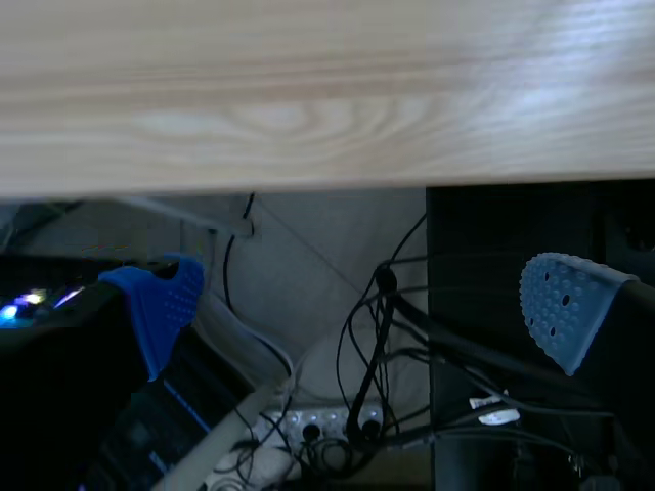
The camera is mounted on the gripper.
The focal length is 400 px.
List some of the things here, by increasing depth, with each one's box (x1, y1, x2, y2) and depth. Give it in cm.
black cable: [446, 358, 614, 417]; 32.7 cm
black cable: [440, 402, 511, 428]; 36.3 cm
black cable: [434, 426, 578, 455]; 36.4 cm
black cable: [391, 319, 428, 346]; 41.7 cm
white power strip: [253, 402, 384, 453]; 85.5 cm
black cable: [303, 439, 374, 480]; 85.8 cm
white cable: [207, 292, 297, 400]; 92.3 cm

